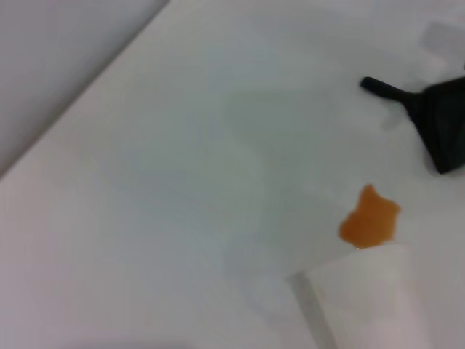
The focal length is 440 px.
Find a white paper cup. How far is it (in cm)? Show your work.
Location: (363, 301)
Endpoints: (308, 327), (418, 291)
Apparent span = sqrt((418 - 308)**2 + (327 - 291)**2) = 116 px
True span ~ 9.1 cm
Depth = focal length * true span / apparent span = 440 * 9.1 / 116 = 34.5 cm
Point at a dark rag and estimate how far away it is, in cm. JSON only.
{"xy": [445, 130], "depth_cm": 40.5}
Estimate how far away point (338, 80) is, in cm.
45.6
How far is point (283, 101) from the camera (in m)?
0.441
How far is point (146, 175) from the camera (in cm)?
39.6
